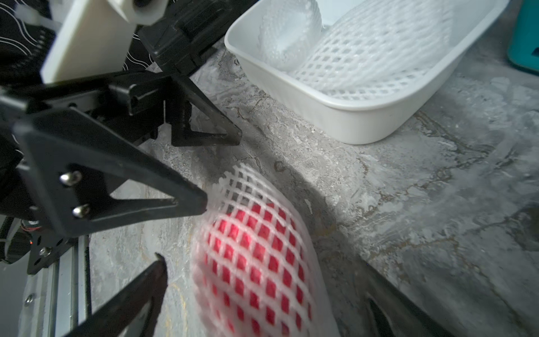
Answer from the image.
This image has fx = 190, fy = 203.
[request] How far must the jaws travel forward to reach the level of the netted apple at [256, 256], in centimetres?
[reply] around 0.8 centimetres
